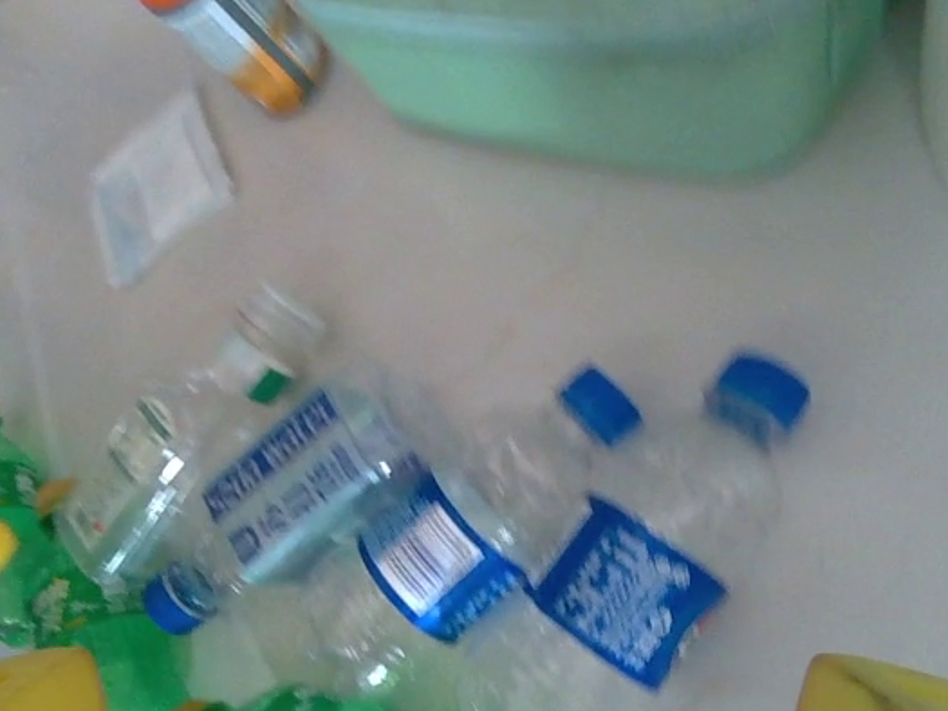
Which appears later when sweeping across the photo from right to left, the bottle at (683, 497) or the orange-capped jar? the orange-capped jar
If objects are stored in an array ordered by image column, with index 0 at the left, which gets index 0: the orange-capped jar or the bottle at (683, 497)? the orange-capped jar
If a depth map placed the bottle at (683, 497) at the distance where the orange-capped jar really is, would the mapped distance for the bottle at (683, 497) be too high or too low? too high
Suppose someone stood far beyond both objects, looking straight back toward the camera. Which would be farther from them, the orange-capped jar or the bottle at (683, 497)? the bottle
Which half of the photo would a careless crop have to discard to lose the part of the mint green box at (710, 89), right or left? right
